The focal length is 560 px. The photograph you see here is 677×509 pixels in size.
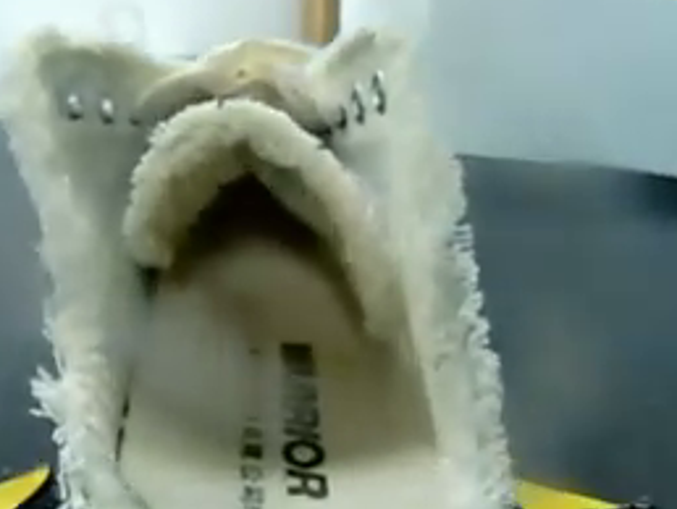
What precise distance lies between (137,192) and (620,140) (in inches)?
14.78

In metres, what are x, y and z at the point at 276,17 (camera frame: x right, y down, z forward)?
(-0.155, -0.656, 1.431)

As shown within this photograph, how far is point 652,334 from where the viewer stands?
20.0cm

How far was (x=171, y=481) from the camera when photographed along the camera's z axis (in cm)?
9.3

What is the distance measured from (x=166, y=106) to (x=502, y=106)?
264mm

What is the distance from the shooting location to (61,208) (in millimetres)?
90

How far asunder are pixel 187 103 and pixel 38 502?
11.9 centimetres

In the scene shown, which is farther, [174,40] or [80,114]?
[174,40]

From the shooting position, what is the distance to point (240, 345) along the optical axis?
0.131 m

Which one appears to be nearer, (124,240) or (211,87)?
(124,240)

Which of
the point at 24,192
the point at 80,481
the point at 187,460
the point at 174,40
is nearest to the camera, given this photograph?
the point at 80,481

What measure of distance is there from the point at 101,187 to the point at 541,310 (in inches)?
6.59

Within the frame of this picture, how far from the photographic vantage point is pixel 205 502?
9.1 cm

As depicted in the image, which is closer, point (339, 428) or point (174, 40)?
point (339, 428)

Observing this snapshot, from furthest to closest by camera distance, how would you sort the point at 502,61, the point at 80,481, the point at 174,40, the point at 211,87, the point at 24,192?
the point at 174,40 > the point at 502,61 > the point at 24,192 > the point at 211,87 > the point at 80,481

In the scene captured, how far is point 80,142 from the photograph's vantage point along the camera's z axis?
110 mm

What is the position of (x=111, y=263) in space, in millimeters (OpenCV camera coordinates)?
(-47, 2, 108)

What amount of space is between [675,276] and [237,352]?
22.9 centimetres

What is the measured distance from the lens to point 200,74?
16.3cm

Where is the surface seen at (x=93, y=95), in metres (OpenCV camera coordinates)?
(-0.058, -0.039, 0.121)

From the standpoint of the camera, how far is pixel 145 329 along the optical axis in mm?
125

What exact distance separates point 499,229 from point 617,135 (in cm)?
18.2

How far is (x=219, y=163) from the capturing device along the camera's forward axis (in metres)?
0.118
